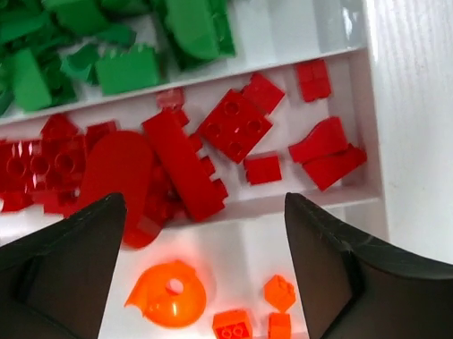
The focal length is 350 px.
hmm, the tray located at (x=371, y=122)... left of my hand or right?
Right
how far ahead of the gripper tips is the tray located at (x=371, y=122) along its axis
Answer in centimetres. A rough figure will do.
5 centimetres
